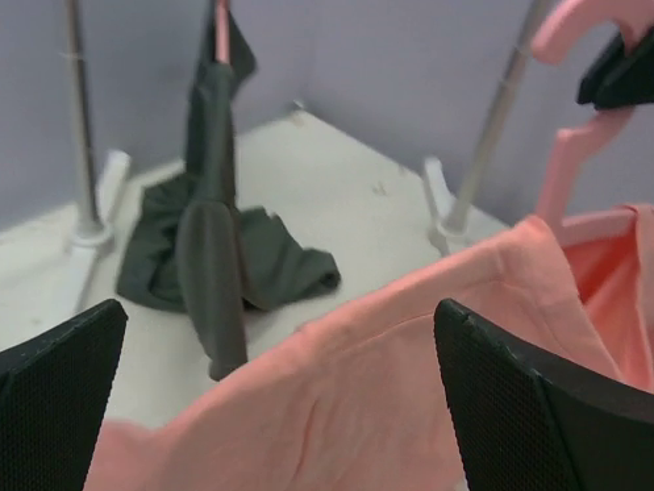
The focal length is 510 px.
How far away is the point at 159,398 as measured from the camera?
51.1 centimetres

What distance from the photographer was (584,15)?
0.214 metres

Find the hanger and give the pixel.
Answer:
(570,155)

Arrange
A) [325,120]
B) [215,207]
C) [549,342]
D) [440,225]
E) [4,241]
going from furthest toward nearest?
[325,120] > [440,225] > [4,241] > [215,207] > [549,342]

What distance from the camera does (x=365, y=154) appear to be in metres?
0.936

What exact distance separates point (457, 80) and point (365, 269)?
37.3 centimetres

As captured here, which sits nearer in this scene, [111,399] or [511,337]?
[511,337]

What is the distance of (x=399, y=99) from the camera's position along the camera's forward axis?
93.8 cm

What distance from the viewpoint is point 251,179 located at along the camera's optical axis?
818 mm

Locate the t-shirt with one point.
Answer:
(333, 432)

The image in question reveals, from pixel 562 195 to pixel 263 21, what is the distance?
2.405ft

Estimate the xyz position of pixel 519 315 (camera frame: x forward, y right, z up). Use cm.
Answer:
(26.4, 9.7, -3.6)

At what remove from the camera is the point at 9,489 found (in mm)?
89

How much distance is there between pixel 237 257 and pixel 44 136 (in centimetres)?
40.4

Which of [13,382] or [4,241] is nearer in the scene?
[13,382]

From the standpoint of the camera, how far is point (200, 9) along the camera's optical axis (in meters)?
0.744

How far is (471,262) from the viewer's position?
0.817 feet

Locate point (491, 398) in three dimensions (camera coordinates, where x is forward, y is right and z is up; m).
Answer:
(0.110, 0.035, -0.032)

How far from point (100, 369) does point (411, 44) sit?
2.824 feet
